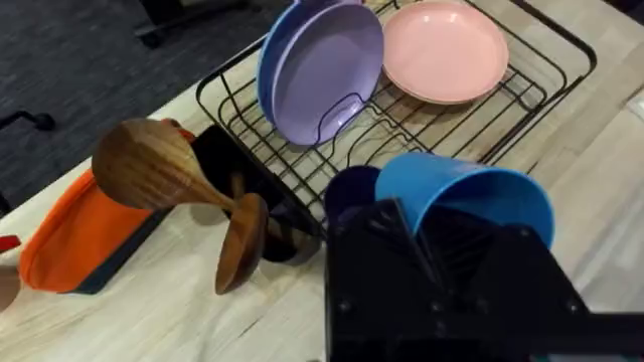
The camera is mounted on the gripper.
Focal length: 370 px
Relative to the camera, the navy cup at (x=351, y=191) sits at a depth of 0.399 m.
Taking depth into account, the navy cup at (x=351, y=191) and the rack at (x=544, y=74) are 0.376 m apart.
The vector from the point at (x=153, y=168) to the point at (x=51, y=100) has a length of 1.693 m.
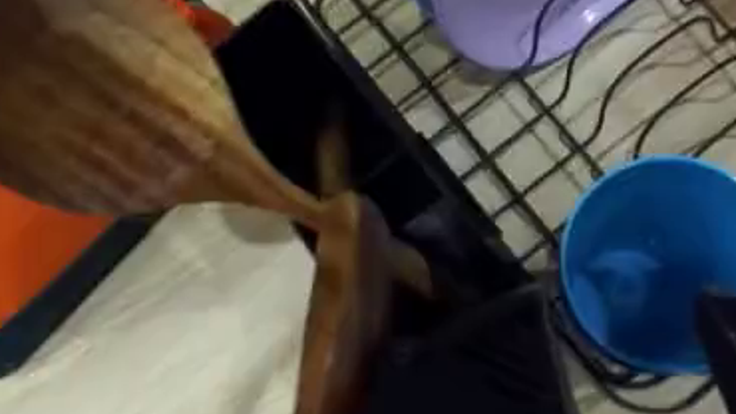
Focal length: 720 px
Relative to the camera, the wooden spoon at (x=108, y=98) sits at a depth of 0.233 m.
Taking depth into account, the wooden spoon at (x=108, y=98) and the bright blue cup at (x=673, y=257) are 0.234 m apart.
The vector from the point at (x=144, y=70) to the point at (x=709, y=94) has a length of 0.306 m.
